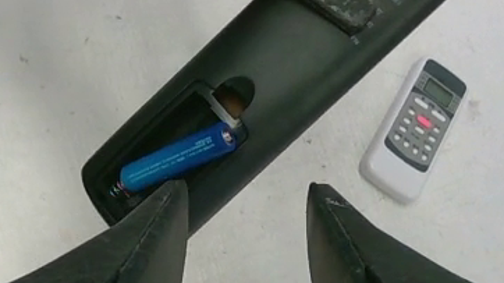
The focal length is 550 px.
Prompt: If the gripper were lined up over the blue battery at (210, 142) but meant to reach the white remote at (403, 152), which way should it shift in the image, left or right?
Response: Right

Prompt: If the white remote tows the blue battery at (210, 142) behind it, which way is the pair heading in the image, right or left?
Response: Right

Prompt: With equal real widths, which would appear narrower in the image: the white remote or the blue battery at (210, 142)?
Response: The white remote

